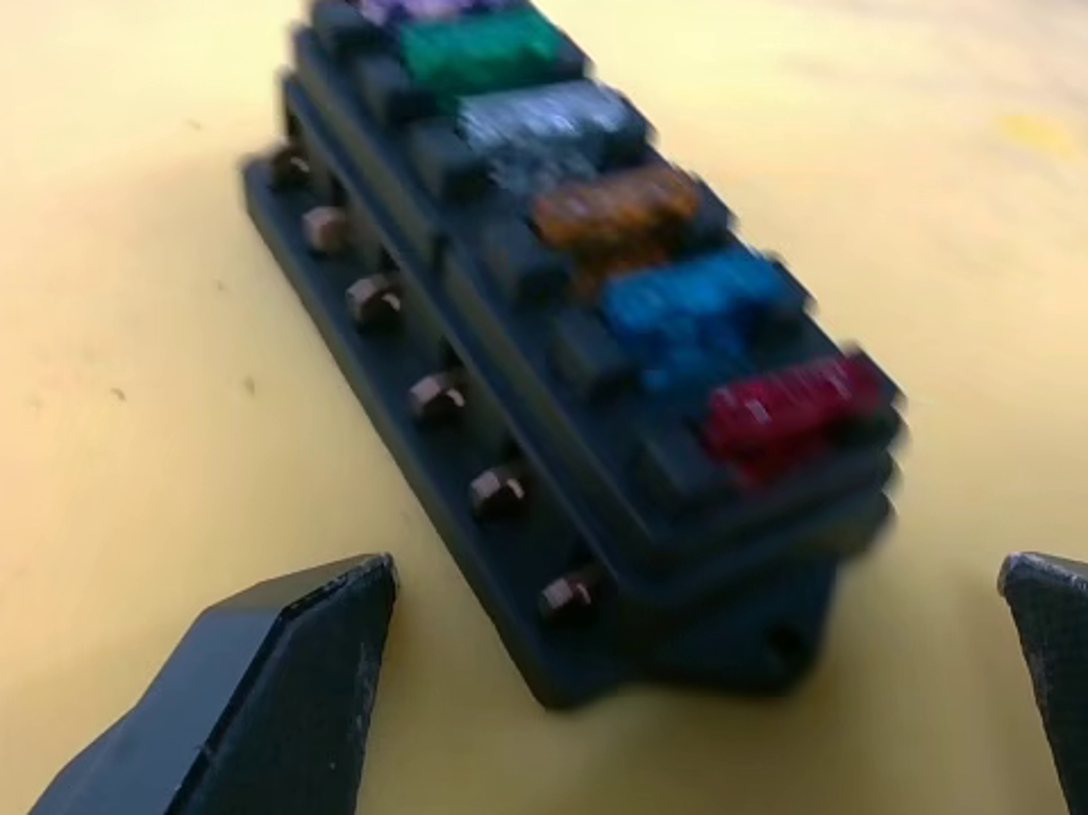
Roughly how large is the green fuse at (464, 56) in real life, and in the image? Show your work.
Physical size ≈ 2.0 cm
Edges: (404, 64), (562, 43)
Size in the image = √((562 - 404)² + (64 - 43)²) = 159 px
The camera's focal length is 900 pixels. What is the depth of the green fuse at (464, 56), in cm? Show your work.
Distance from the camera = focal length × physical size / size in the image = 900 × 2.0 / 159 = 11.3 cm
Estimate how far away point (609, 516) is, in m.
0.088
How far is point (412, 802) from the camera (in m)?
0.090
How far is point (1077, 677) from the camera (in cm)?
8.6
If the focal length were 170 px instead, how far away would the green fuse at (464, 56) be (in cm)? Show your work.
Distance from the camera = focal length × physical size / size in the image = 170 × 2.0 / 159 = 2.1 cm
